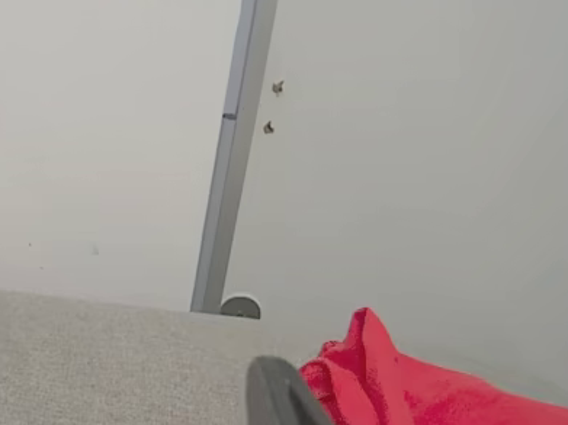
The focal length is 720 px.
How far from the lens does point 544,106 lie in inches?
30.73

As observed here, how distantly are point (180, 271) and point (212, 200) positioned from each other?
7.5 centimetres

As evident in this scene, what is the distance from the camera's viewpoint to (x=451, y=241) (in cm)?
80.8

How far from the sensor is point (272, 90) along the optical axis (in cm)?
72.1

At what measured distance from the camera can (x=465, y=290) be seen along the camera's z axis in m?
0.830

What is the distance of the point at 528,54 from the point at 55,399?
1.927 feet

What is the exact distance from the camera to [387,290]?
32.00 inches

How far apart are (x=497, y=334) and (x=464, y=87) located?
0.277 m

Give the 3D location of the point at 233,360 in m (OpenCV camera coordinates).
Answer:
(-0.030, 0.087, 0.424)

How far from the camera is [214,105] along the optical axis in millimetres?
647

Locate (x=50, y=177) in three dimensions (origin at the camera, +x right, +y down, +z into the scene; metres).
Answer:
(-0.213, -0.036, 0.639)

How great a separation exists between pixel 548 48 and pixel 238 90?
0.295 m

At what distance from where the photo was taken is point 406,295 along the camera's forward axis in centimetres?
82.1

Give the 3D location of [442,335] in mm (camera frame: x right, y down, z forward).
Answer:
(168, 137, 842)

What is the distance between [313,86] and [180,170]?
0.156 m

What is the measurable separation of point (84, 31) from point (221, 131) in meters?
0.147

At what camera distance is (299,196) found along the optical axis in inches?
30.02

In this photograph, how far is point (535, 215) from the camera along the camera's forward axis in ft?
2.673
